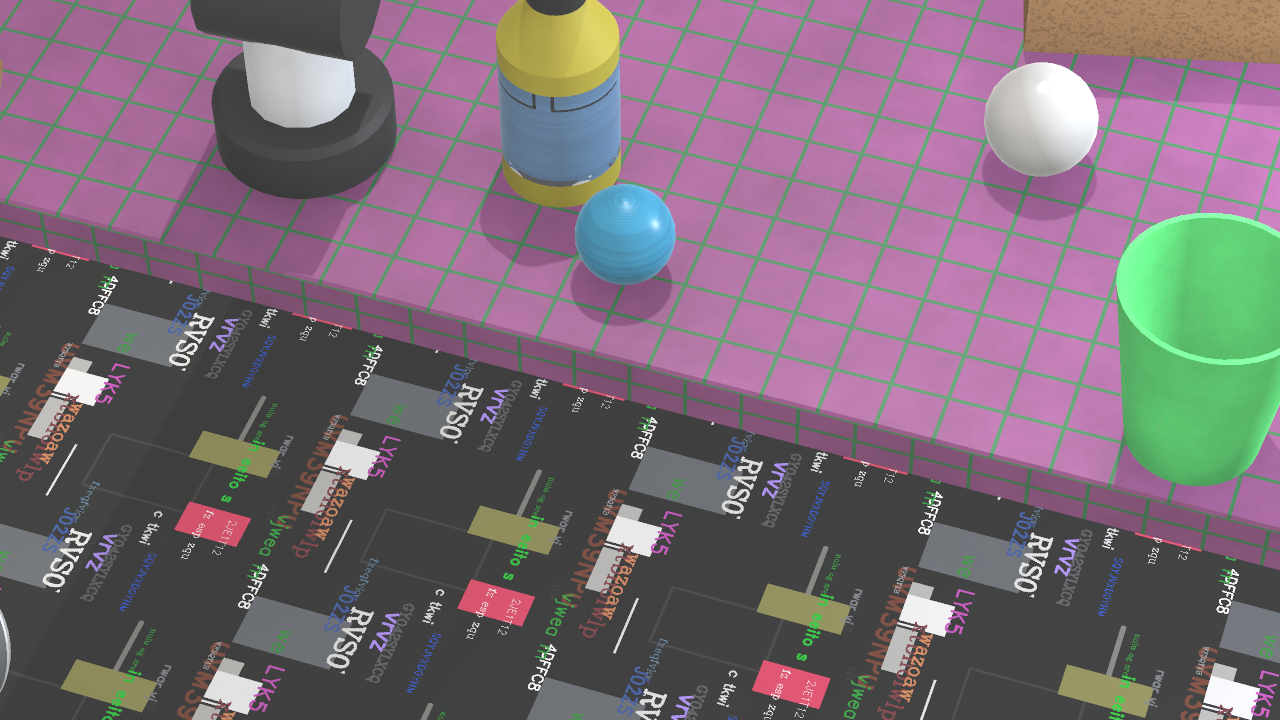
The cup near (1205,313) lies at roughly 5 feet from the camera.
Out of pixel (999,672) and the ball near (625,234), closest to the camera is the ball near (625,234).
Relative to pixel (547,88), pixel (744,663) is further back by 2 feet.
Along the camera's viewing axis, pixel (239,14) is 5 feet out.
